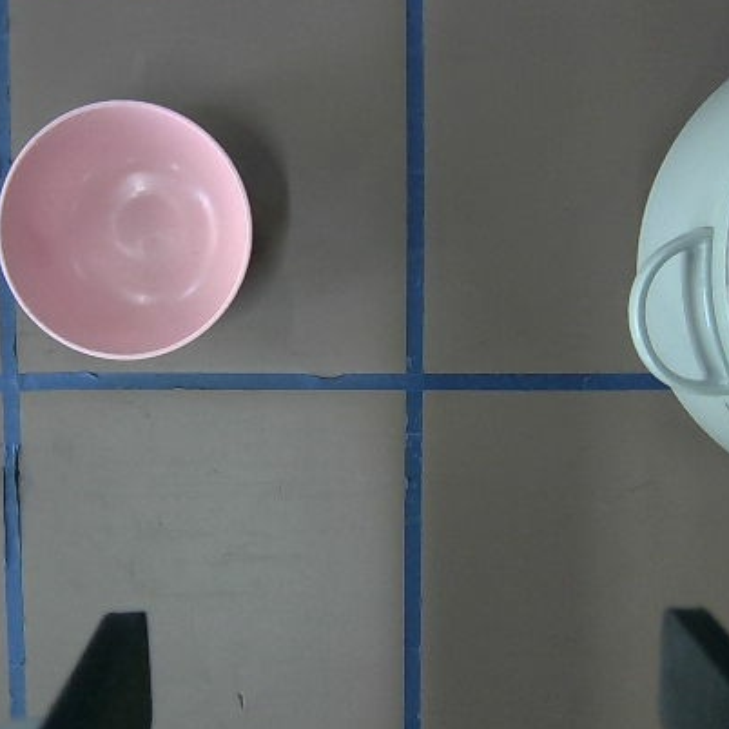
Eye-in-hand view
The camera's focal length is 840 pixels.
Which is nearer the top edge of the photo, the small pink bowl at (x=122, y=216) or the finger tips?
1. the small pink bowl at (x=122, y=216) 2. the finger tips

1

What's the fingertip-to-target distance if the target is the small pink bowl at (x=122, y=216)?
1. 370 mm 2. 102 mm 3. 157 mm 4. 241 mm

1

